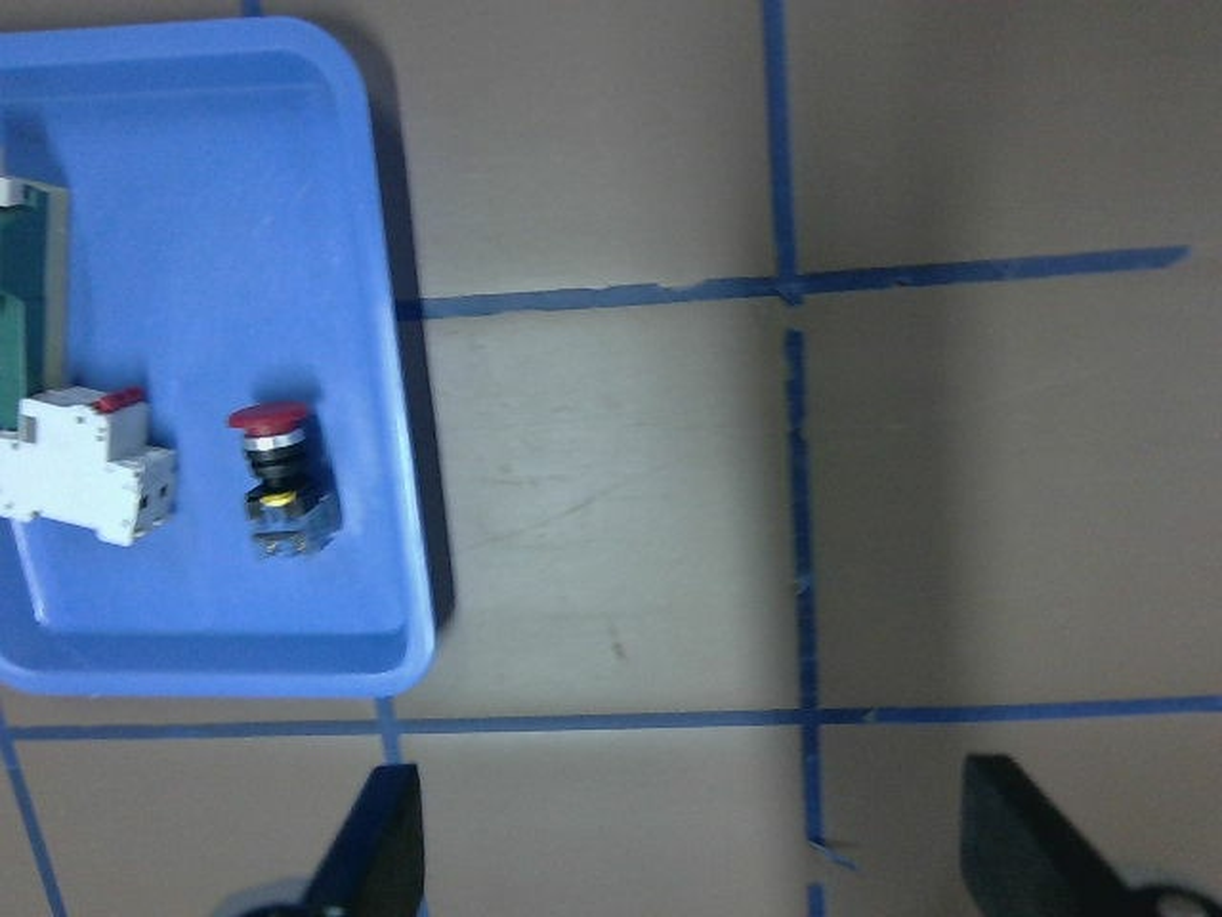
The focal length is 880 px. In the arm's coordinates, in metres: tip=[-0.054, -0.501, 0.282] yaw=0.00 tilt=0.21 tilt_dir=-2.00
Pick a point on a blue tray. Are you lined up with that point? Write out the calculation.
Blue tray: pixel (210, 144)
Going straight down, the gripper lands at: (691, 408)
Offset right in the image ≈ -0.227 m
Offset up in the image ≈ 0.126 m
Image right, in the arm's axes = (cos(yaw), sin(yaw)) = (cos(0.00), sin(0.00)) = (1.000, 0.000)
Image up, in the arm's axes = (-sin(yaw), cos(yaw)) = (0.000, 1.000)
Move = offset right · image right + offset up · image up = -0.227 · (1.000, 0.000) + 0.126 · (0.000, 1.000) = (-0.227, 0.126) m
Goal = tip + move = (-0.054, -0.501) + (-0.227, 0.126) = (-0.281, -0.375) m
Length of the move = √((-0.227)² + 0.126²) = 0.260 m
Lined up (within 0.02 m)? 0.260 ≥ 0.02, so no
